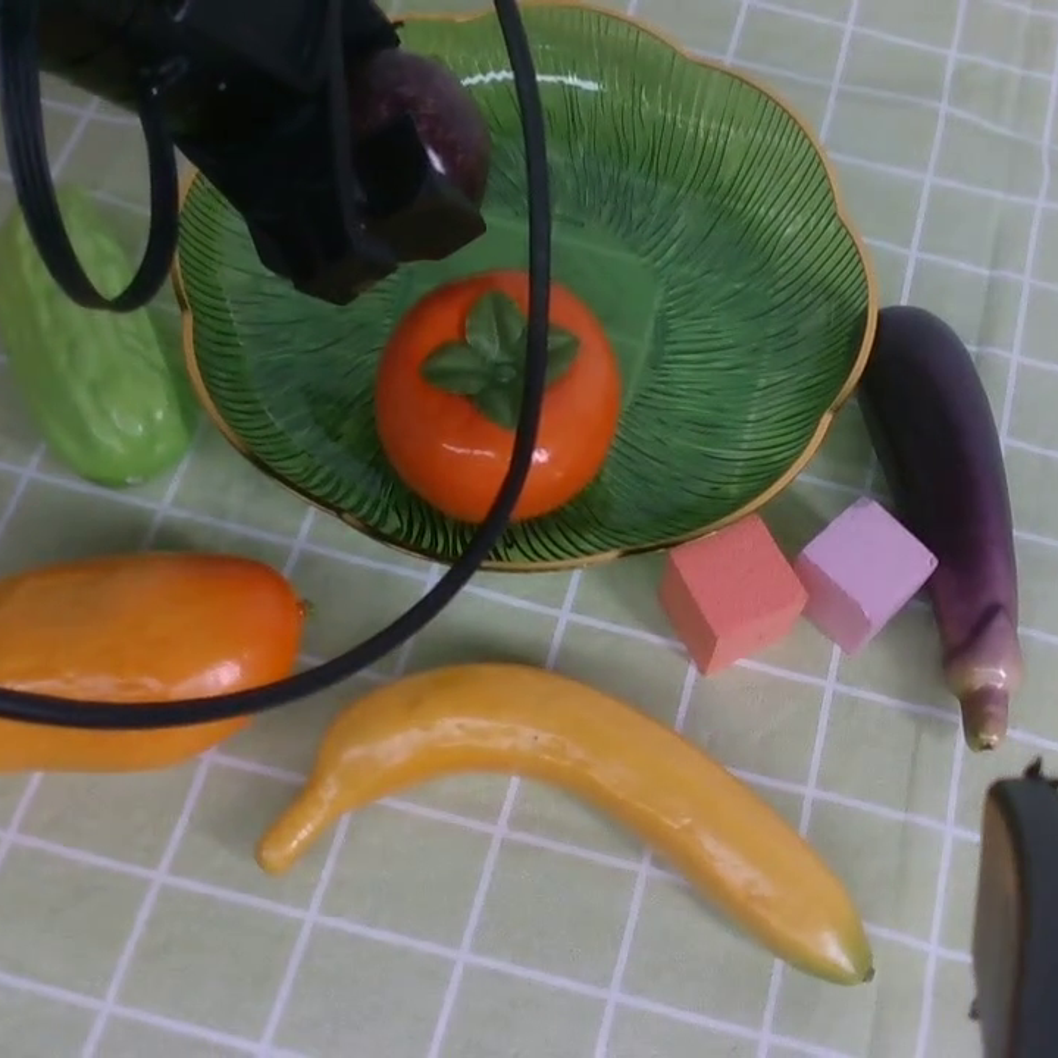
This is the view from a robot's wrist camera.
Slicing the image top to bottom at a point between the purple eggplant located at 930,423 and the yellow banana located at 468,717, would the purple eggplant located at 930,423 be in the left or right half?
right
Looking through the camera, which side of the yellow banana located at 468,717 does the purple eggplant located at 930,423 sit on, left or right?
right
